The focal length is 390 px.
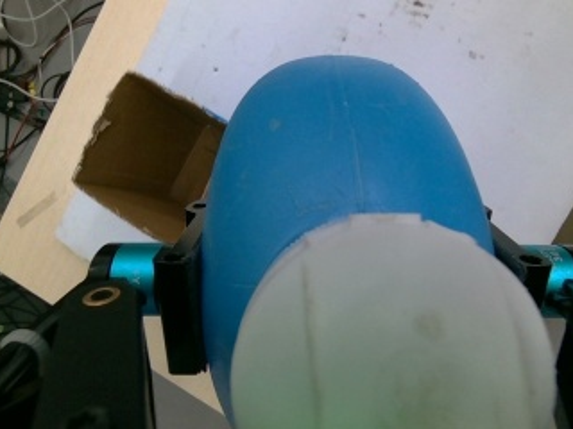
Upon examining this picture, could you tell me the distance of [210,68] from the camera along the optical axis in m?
0.453

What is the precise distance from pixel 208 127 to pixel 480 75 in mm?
299

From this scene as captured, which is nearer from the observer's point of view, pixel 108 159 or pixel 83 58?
pixel 108 159

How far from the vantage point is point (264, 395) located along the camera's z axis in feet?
0.204

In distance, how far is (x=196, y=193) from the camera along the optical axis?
1.502ft

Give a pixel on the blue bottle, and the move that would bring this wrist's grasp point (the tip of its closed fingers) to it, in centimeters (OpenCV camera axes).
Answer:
(350,188), offset (0.0, -1.3, -2.9)

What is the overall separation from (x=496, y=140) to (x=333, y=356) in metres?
0.413

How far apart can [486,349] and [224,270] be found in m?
0.054

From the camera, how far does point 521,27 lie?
15.54 inches

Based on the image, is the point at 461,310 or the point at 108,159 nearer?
the point at 461,310

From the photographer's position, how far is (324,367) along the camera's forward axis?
2.37 inches

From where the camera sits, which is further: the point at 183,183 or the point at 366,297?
the point at 183,183

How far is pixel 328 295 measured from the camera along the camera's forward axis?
63 millimetres

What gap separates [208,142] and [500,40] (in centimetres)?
33.3

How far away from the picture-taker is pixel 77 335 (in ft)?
0.233

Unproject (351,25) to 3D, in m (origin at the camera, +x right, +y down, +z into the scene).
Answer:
(0.072, -0.208, 0.425)

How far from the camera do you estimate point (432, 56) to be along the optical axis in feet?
1.345

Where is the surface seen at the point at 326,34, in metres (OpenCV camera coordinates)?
(0.045, -0.200, 0.430)
